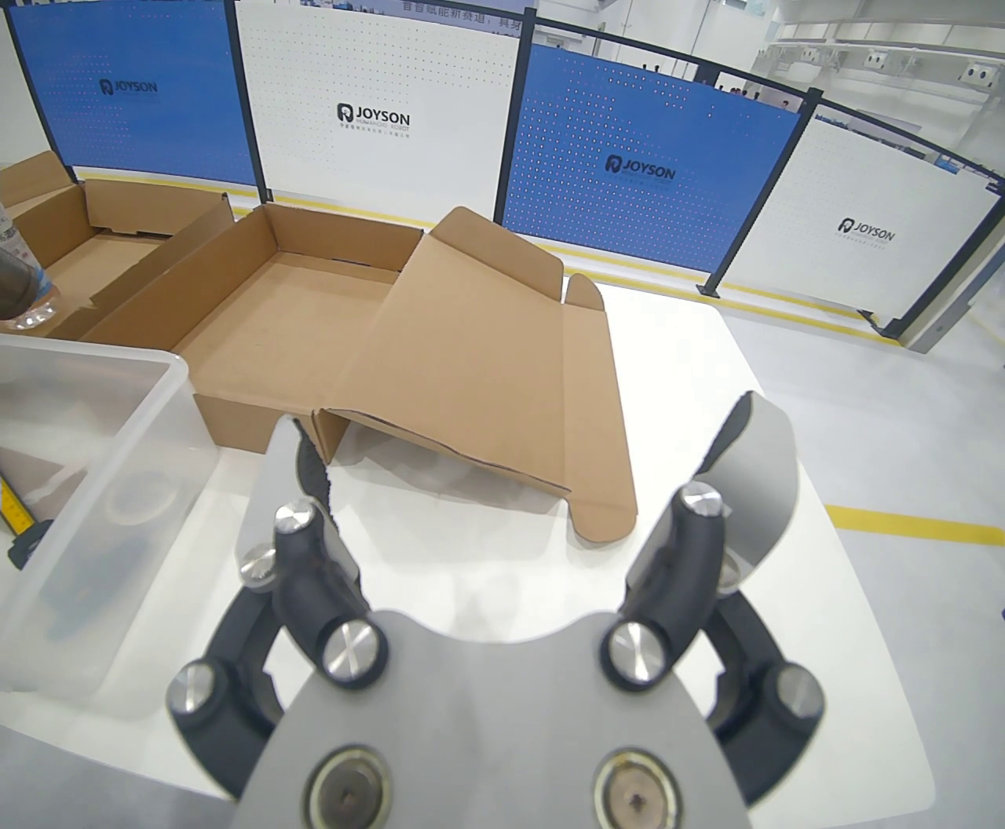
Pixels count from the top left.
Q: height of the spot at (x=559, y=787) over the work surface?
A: Its height is 22 cm.
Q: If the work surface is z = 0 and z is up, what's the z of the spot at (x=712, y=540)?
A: Its height is 22 cm.
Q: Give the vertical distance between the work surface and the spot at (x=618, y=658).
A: Its height is 22 cm.
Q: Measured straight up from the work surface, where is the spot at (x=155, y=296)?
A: It's 5 cm up.
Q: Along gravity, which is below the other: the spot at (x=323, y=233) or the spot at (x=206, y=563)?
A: It's the spot at (x=206, y=563).
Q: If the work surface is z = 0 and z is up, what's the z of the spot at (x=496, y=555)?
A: Its height is 0 cm.
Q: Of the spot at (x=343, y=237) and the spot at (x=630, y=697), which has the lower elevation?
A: It's the spot at (x=343, y=237).
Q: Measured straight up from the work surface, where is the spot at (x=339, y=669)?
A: Its height is 21 cm.
